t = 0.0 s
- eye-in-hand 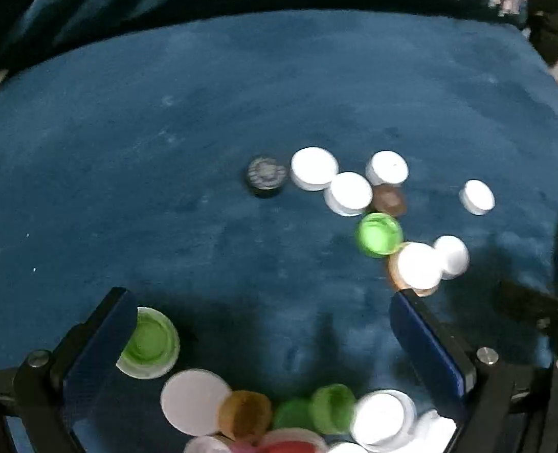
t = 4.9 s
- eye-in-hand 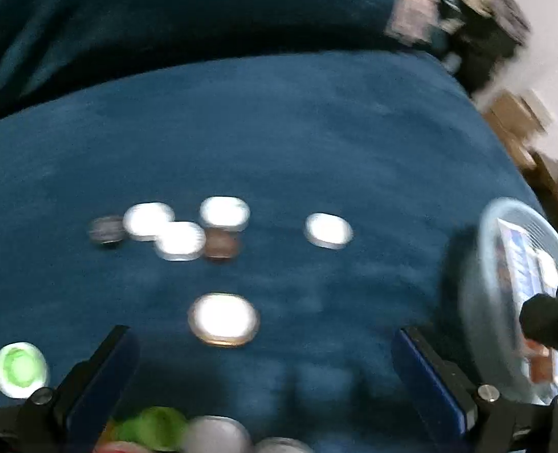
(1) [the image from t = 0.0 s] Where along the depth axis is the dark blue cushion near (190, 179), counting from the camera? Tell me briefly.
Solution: Roughly 20.5 centimeters from the viewpoint.
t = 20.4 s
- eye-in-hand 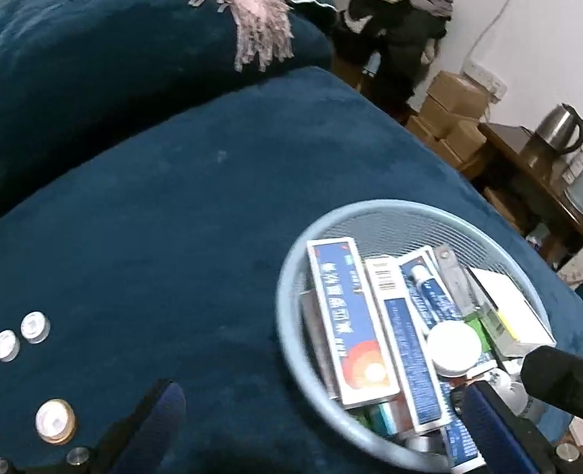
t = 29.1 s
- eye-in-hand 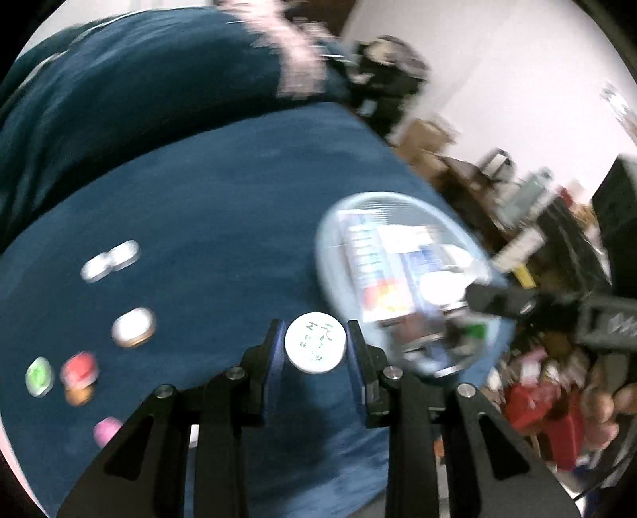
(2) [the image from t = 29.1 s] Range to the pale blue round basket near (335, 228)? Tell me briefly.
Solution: Somewhere near 27.0 centimeters.
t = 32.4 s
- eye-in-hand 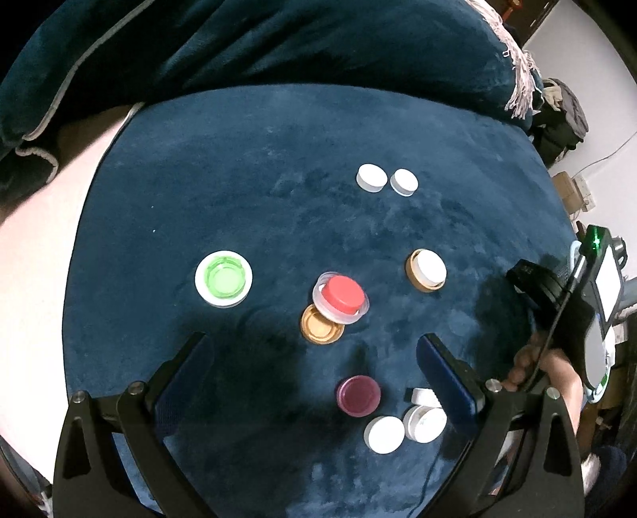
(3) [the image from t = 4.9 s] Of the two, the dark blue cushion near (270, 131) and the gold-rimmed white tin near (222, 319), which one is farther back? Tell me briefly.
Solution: the dark blue cushion
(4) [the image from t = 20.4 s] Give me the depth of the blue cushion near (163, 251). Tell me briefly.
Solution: 34.9 centimeters.
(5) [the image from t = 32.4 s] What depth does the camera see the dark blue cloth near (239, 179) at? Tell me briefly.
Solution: I'd estimate 20.8 centimeters.
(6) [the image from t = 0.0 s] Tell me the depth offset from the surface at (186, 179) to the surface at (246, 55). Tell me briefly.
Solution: Estimated 6.4 centimeters.
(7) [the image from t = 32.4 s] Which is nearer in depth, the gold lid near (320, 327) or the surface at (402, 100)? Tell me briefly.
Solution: It's the gold lid near (320, 327).
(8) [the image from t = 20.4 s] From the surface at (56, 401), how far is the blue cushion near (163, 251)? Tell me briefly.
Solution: Somewhere around 19.2 centimeters.
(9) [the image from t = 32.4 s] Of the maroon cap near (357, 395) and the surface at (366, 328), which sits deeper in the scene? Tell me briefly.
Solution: The surface at (366, 328) lies farther out.
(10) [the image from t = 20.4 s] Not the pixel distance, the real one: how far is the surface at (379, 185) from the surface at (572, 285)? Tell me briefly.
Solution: It's about 83.4 centimeters.
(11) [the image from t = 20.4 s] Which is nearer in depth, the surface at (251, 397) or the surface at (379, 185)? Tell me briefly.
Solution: Pretty sure it's the surface at (251, 397).
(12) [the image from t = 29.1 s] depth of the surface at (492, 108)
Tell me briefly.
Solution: About 100.4 centimeters from the camera.
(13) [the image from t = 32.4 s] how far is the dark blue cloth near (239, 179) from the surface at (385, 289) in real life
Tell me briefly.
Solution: approx 16.2 centimeters
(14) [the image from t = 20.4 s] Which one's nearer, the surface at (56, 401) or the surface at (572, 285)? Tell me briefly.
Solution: The surface at (56, 401) is closest.
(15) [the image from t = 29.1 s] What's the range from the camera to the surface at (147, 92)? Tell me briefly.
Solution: Looks like 26.7 centimeters.
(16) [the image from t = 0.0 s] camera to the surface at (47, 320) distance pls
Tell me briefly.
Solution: I'd estimate 14.9 centimeters.
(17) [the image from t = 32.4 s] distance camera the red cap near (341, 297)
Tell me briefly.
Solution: Close to 16.2 centimeters.
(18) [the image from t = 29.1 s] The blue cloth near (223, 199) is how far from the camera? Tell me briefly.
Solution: The camera is 34.7 centimeters from the blue cloth near (223, 199).
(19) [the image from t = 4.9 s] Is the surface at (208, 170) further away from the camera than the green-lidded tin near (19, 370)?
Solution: Yes
